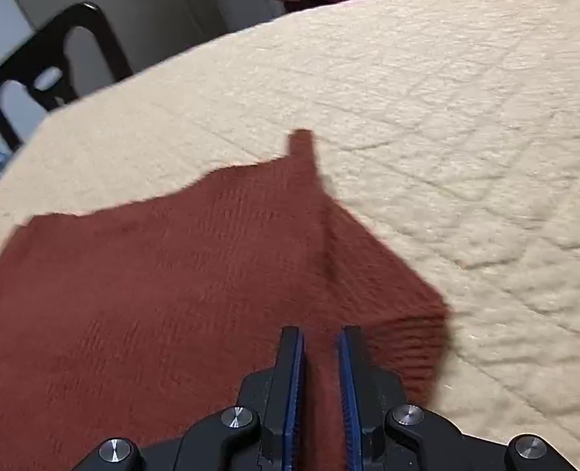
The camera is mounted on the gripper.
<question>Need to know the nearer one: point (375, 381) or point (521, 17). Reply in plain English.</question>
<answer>That's point (375, 381).</answer>
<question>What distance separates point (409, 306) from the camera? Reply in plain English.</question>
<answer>The camera is 0.126 meters from point (409, 306).</answer>
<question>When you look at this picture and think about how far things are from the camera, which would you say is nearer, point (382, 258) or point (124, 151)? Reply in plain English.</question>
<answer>Should be point (382, 258).</answer>
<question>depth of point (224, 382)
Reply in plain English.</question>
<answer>It's roughly 0.131 meters from the lens.</answer>
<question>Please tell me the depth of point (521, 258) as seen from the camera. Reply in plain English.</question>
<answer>Roughly 0.130 meters.</answer>
